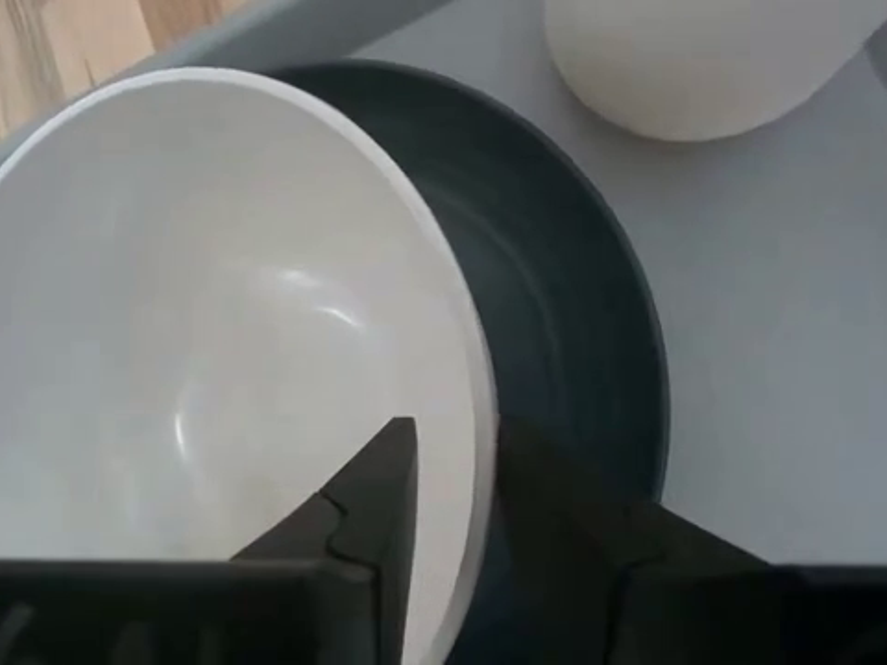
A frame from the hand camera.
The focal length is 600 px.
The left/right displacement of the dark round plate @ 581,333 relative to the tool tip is 3.9 cm right.
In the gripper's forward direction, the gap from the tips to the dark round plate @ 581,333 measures 5.8 cm.
